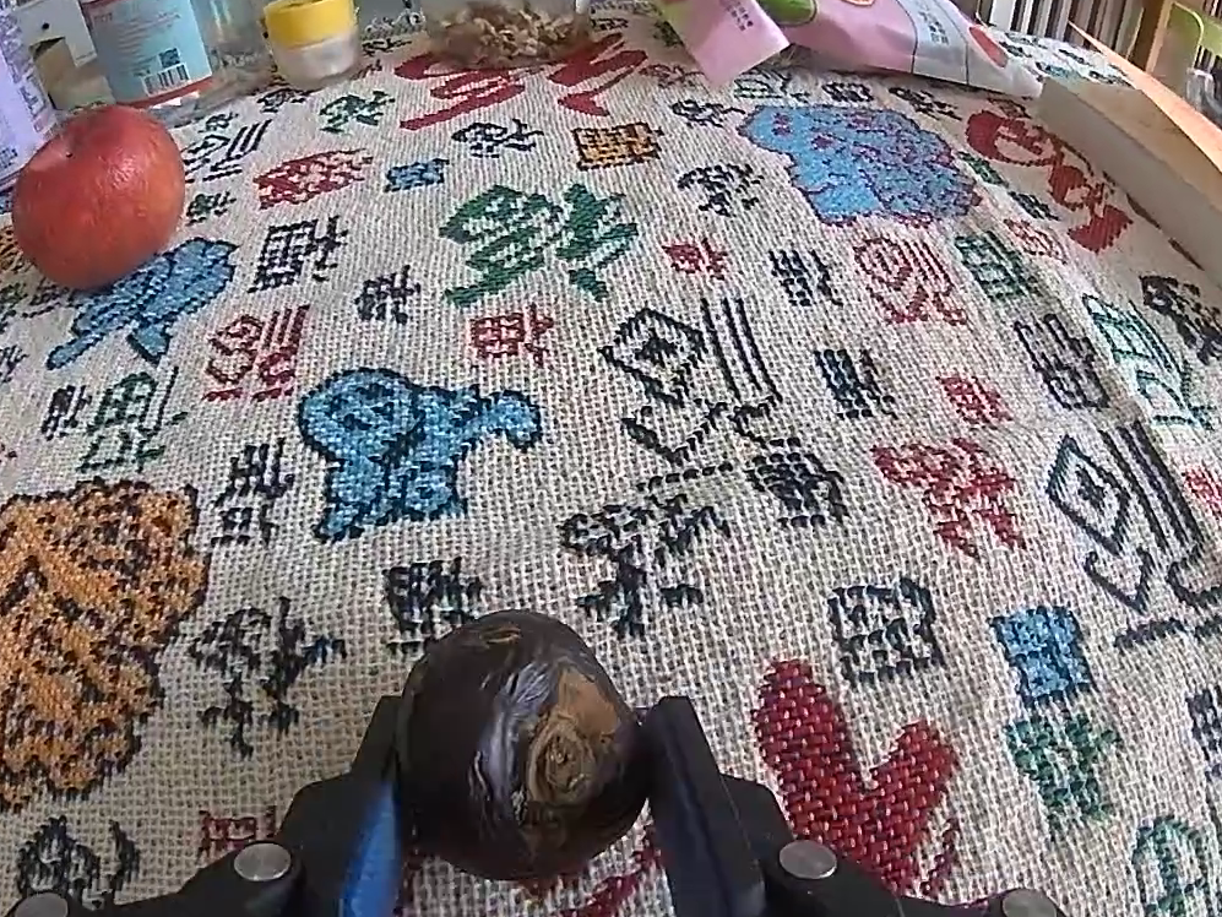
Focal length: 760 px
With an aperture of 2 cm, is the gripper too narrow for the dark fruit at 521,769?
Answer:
yes
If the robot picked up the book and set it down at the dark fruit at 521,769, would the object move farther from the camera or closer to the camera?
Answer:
closer
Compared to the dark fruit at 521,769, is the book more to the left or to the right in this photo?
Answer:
right
